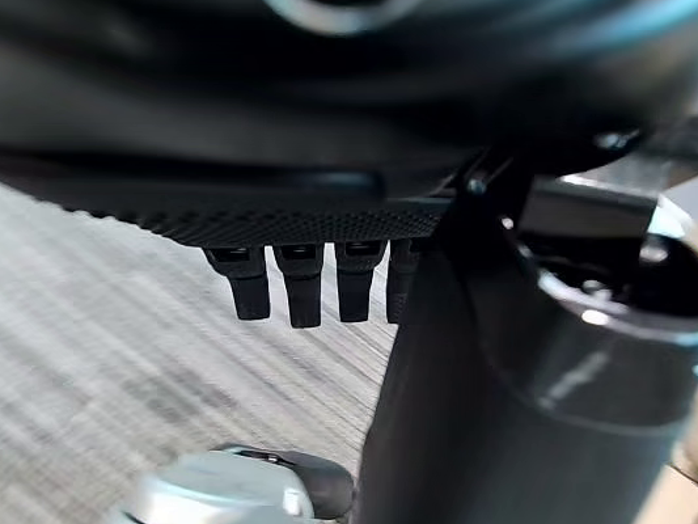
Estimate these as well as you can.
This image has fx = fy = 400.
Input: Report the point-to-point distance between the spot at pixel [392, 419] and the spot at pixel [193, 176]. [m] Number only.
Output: 0.064
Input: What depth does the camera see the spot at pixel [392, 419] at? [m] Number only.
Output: 0.087
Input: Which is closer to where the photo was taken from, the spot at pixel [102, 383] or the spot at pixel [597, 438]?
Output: spot at pixel [597, 438]
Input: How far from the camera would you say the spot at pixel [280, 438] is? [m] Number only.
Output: 0.558
